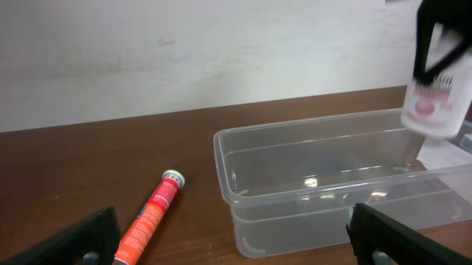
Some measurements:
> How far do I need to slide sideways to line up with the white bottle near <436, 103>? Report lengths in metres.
right by 0.235 metres
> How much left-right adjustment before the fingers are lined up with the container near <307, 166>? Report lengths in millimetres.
right by 106 millimetres
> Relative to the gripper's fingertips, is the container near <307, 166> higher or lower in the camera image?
higher
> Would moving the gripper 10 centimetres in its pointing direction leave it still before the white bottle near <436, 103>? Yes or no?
yes
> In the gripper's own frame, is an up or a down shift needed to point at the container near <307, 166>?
down
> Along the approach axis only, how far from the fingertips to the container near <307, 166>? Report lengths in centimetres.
23.1 centimetres
